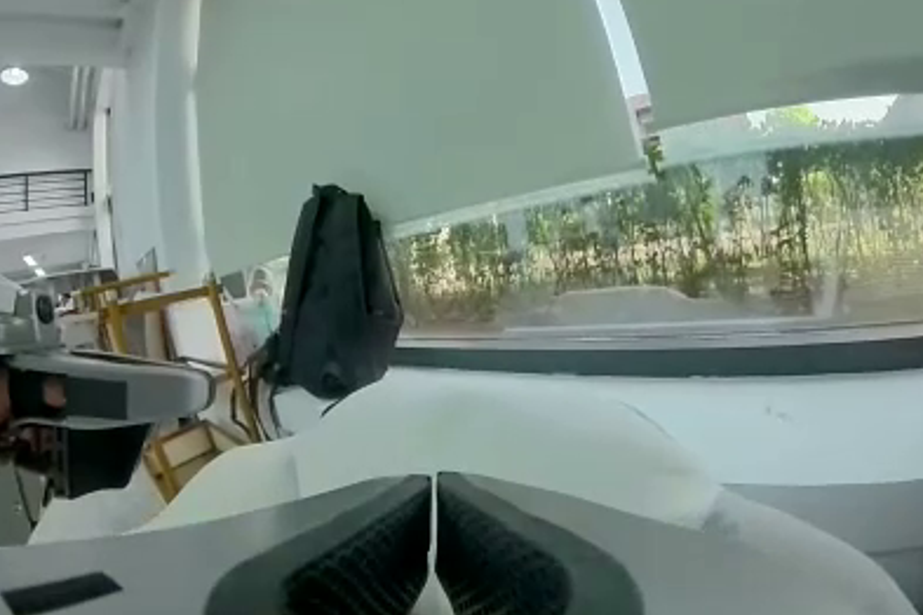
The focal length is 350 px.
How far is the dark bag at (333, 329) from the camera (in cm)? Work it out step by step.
Actual size ≈ 42.8 cm
Edges: (314, 395), (368, 208)
Apparent size = √((368 − 314)² + (395 − 208)²) = 195 px
Depth = focal length × actual size / apparent size = 350 × 42.8 / 195 = 76.8 cm
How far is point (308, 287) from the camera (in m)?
0.806
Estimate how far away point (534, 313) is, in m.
0.807
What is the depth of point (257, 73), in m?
1.053
